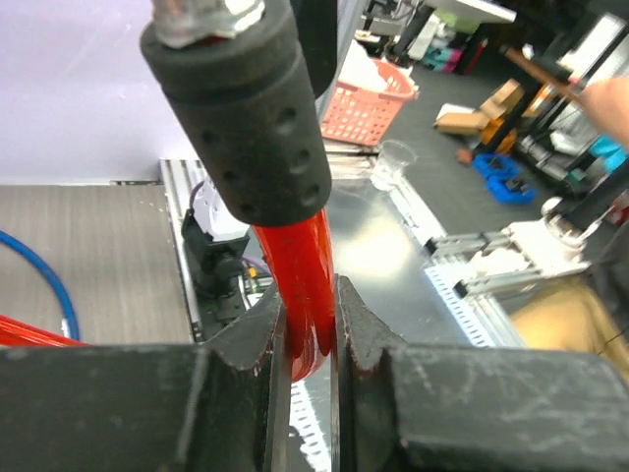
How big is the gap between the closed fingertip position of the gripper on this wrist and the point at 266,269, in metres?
0.521

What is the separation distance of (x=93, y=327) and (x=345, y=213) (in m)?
0.518

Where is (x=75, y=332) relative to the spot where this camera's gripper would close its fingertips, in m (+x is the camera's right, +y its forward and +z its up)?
(-0.305, 0.341, -0.105)

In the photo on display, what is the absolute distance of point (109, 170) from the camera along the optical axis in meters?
0.738

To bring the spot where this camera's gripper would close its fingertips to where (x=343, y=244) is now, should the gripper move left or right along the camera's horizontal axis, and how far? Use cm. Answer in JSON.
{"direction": "right", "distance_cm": 5.9}

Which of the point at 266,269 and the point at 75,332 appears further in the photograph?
the point at 266,269

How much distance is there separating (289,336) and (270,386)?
0.040m

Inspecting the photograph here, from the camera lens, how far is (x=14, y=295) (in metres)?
0.504

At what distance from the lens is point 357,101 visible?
931 mm

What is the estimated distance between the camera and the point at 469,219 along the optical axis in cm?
243.6

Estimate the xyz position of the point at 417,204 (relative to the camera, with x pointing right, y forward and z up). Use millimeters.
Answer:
(251, 945, 83)

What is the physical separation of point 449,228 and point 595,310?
143.1 centimetres

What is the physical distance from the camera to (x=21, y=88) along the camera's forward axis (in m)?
0.580

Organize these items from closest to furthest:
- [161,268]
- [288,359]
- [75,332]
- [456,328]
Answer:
[288,359], [75,332], [161,268], [456,328]

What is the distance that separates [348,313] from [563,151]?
12.688 ft

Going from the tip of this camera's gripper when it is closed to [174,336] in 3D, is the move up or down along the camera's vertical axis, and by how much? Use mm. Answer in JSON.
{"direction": "down", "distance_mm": 121}

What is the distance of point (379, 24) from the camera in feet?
2.744

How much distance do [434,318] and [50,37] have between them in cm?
75.8

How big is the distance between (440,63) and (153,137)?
4227 millimetres

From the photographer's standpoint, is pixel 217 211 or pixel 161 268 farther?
pixel 161 268

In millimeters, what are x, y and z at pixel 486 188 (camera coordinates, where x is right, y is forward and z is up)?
(1251, 2806, 362)

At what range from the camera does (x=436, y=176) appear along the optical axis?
2.696 m

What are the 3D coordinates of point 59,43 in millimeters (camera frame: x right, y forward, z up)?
(-372, 556, 283)

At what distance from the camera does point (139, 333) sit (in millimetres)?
522

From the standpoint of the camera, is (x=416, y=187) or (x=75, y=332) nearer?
(x=75, y=332)

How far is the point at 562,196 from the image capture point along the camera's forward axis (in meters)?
3.141

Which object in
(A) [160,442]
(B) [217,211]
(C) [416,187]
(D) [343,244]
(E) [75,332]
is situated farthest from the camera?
(C) [416,187]
